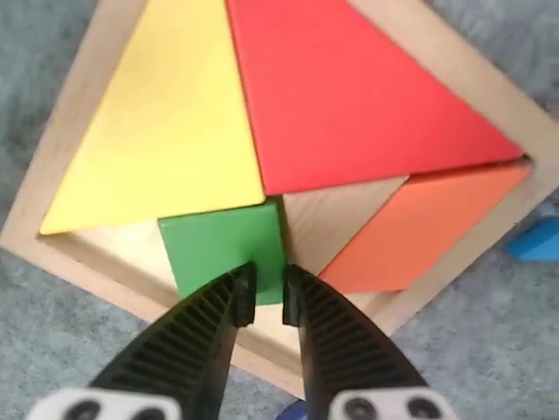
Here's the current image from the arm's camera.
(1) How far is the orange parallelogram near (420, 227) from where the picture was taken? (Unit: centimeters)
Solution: 11.1 cm
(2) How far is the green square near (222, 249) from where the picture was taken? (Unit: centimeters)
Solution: 11.7 cm
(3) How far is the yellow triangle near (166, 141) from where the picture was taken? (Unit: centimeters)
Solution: 10.4 cm
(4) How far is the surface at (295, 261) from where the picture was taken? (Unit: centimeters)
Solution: 11.9 cm
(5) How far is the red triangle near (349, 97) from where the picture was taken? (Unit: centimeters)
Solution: 9.6 cm
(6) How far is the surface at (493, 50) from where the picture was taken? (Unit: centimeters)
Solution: 9.4 cm
